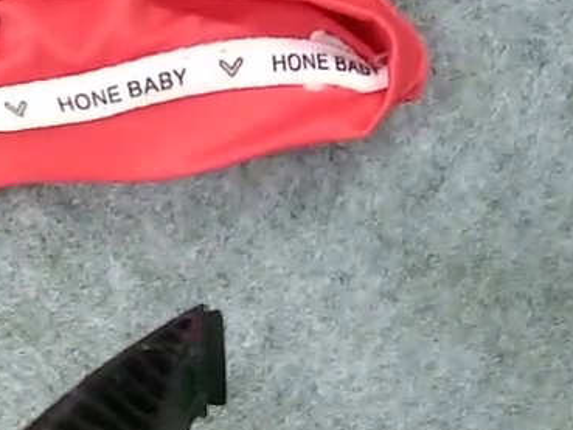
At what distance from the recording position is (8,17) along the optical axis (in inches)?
5.76

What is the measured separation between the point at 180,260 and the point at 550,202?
0.111 metres

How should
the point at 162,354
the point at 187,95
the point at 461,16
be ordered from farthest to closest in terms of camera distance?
the point at 461,16 → the point at 187,95 → the point at 162,354

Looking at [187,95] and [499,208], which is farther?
[499,208]

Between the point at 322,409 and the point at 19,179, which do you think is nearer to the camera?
the point at 19,179

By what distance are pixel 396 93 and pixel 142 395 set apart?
0.091m

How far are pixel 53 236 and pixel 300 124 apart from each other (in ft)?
0.281

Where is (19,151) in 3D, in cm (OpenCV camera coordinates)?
(-6.1, -1.5, 16.1)

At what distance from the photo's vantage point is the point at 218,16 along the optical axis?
151mm

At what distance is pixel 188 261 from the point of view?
0.207 m

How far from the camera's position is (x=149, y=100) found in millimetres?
151

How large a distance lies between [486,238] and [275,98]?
9.1 centimetres

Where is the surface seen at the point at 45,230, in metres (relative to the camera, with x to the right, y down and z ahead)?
(-0.069, 0.004, 0.199)

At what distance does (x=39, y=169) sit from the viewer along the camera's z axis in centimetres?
16.4

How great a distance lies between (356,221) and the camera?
208 mm

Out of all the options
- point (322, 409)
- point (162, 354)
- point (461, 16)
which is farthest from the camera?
point (322, 409)

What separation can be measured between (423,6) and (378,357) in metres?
0.106

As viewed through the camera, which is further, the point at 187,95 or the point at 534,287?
the point at 534,287

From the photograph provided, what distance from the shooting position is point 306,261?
21.0 centimetres

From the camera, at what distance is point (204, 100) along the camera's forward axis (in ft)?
0.507

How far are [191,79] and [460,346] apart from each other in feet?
0.419

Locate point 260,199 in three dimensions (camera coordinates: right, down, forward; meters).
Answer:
(-0.008, -0.004, 0.202)

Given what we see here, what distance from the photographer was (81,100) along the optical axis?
15.1 cm
